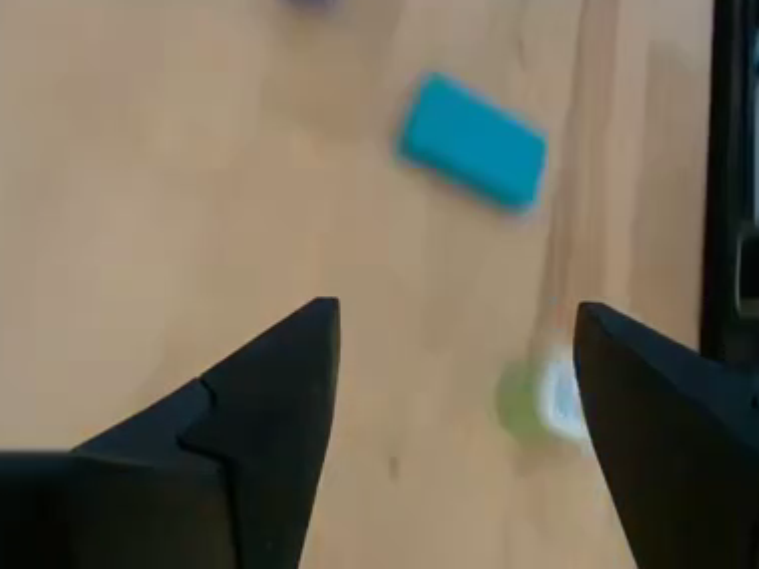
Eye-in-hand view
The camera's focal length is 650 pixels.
**Estimate the camera's range to the teal block located at column 475, row 143.
Options: 1.998 meters | 0.541 meters | 0.282 meters | 1.040 meters**
0.282 meters

**If I wanted my jaws lined up with the teal block located at column 475, row 143, how far would I slide sideways?
Options: left by 0.024 meters | right by 0.024 meters**
right by 0.024 meters

